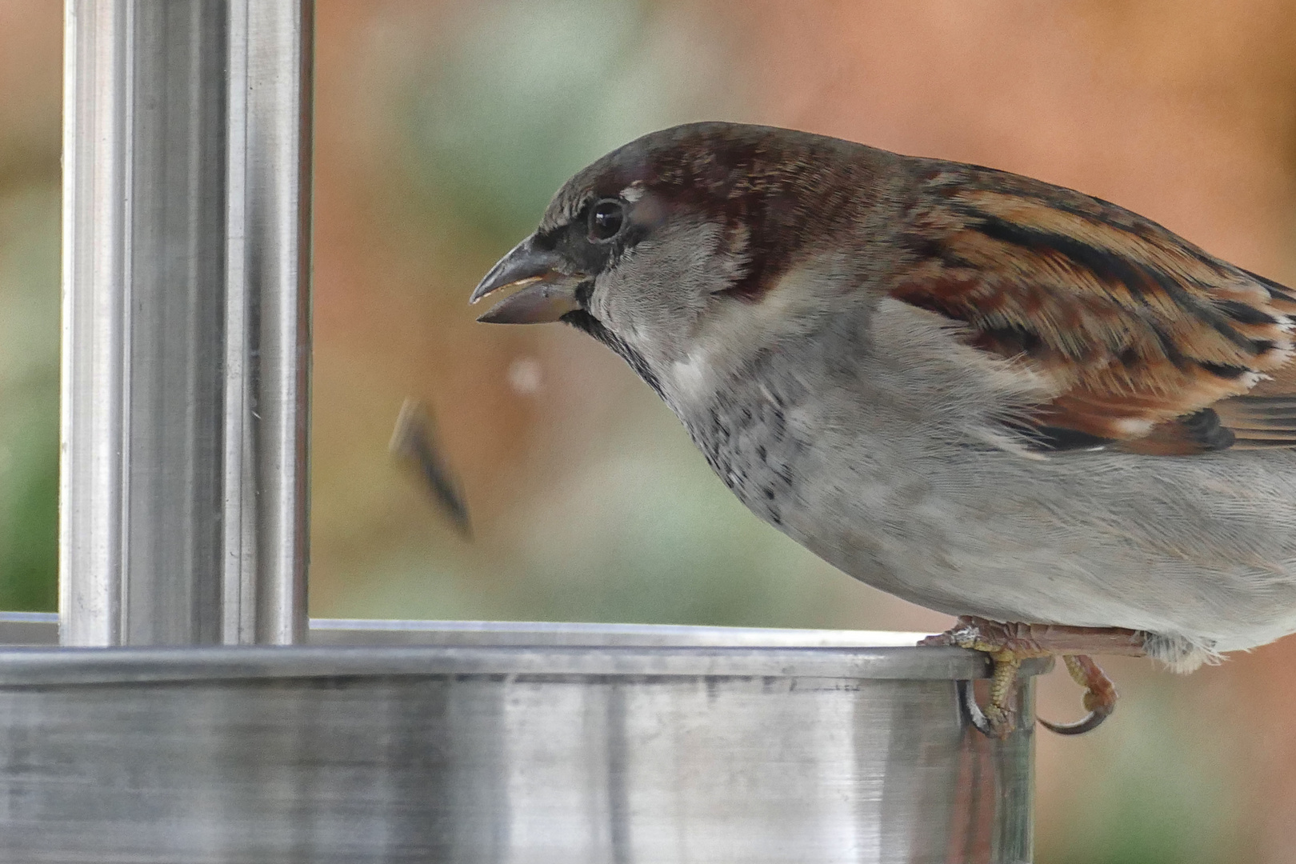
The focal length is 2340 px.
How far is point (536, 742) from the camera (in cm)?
15.4
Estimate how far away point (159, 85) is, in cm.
17.6
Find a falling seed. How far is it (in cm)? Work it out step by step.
Pixel: (430, 462)
Edge pixels: (401, 407), (467, 537)
Size in pixels = sqrt((467 - 401)^2 + (537 - 407)^2) = 146 px
Physical size ≈ 1.5 cm
Depth = focal length * physical size / size in pixels = 2340 * 1.5 / 146 = 24.0 cm
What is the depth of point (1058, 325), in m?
0.26
